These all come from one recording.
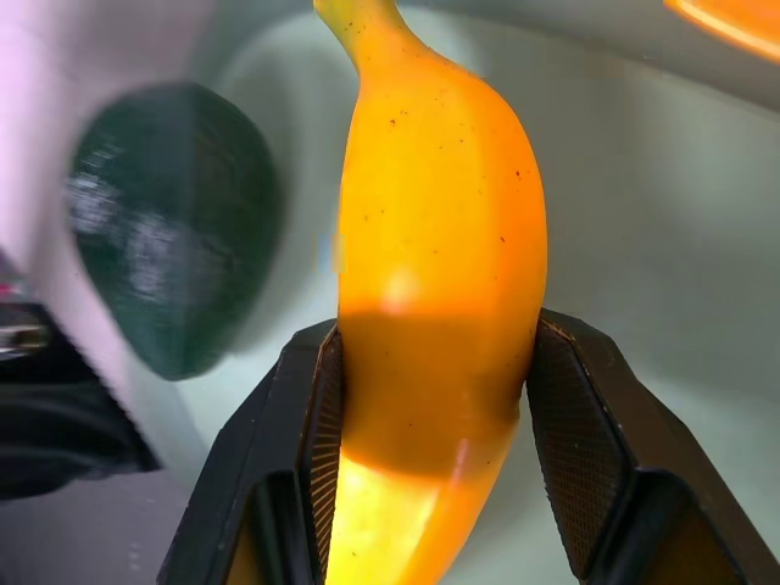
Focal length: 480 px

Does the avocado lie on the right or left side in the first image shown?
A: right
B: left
B

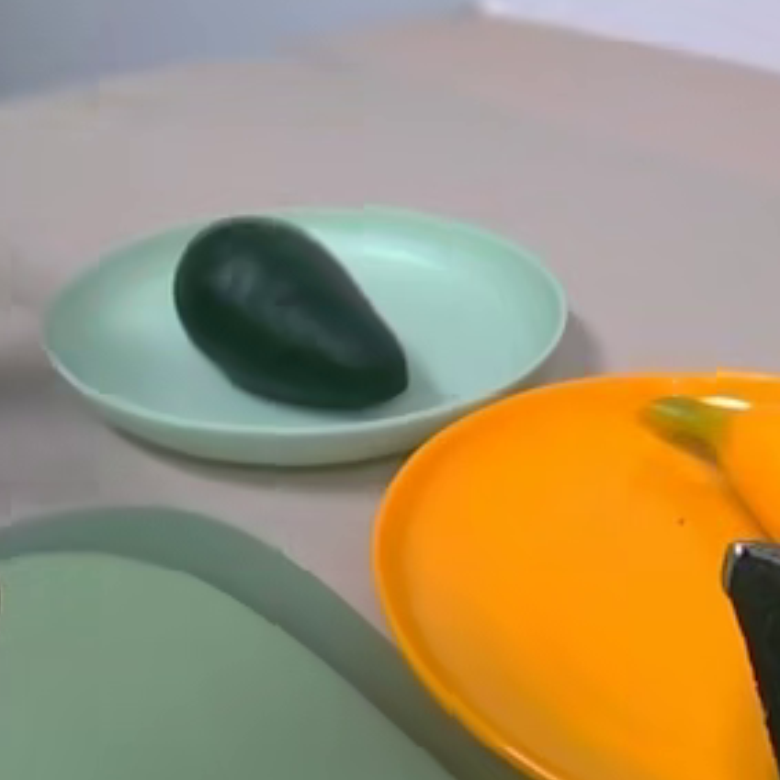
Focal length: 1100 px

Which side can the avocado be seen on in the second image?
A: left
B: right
A

